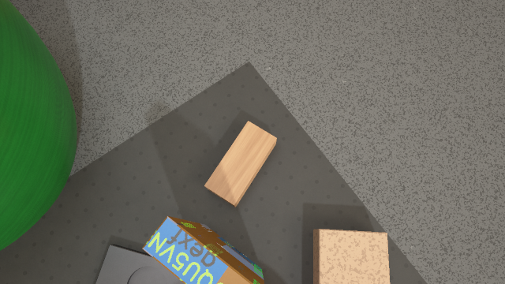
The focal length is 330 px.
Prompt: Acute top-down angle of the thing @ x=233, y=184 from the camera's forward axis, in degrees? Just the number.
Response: 34

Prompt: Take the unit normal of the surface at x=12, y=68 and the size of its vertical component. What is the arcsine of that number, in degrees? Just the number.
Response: 0

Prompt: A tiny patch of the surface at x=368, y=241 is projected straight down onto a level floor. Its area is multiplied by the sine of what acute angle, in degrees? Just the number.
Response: 90

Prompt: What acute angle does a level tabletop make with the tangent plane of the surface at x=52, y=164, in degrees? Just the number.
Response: 79

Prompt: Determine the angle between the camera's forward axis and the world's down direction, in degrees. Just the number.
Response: 16

